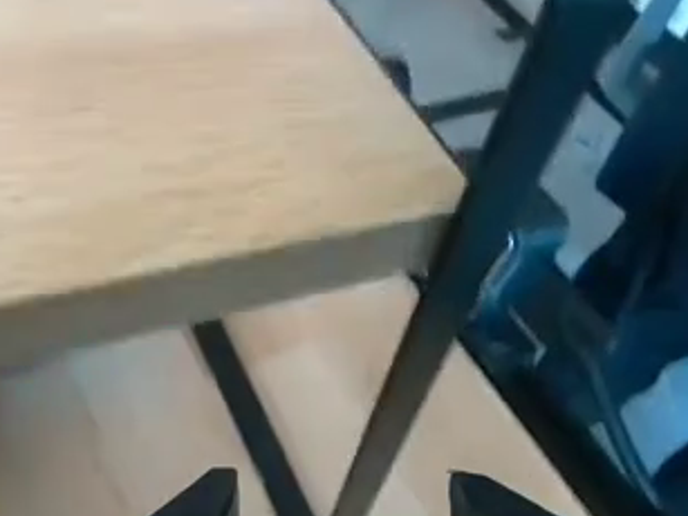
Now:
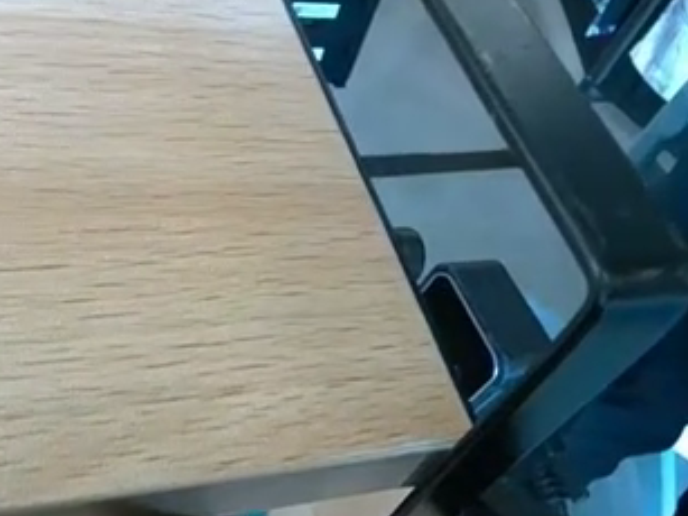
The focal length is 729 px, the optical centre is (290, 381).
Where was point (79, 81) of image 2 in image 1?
out of view
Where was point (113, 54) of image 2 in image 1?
out of view
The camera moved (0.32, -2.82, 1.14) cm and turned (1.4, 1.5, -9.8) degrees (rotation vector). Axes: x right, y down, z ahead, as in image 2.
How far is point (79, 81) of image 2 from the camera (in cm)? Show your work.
Match in image 1: out of view, so can't triangulate
Depth ≈ 9.9 cm
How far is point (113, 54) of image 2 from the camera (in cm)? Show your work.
Match in image 1: out of view, so can't triangulate
Depth ≈ 10.3 cm
